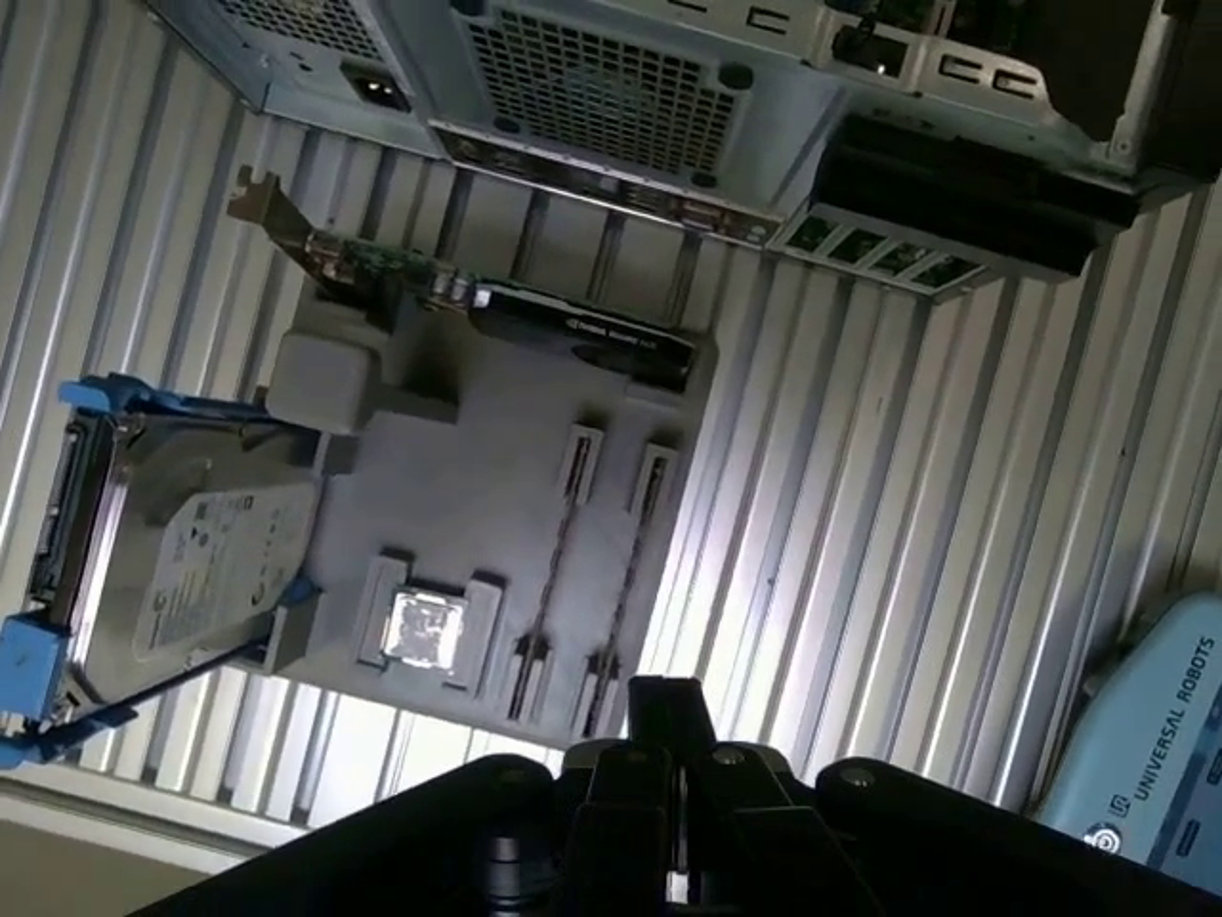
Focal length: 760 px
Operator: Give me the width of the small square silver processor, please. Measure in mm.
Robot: 36 mm
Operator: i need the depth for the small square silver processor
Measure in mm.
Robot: 359 mm
